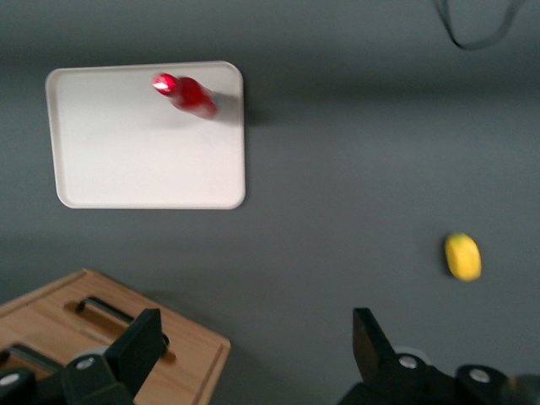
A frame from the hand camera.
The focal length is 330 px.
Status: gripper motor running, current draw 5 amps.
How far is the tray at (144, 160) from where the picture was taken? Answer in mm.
approx. 621 millimetres
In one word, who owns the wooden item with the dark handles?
Unknown
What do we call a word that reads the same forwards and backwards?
A word that reads the same in both directions is called a palindrome.
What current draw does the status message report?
The status message reports a current draw of 5 amps.
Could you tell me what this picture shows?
A grey surface seen from above holds a pale tray with a red-capped bottle on it, a small yellow object, and a wooden item with dark handles, with black robot parts at the bottom edge.
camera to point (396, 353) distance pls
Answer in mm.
approx. 101 millimetres
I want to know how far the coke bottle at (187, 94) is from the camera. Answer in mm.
approx. 461 millimetres
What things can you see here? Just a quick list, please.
Tray, red bottle, yellow object, wooden item, cable, black robot parts.
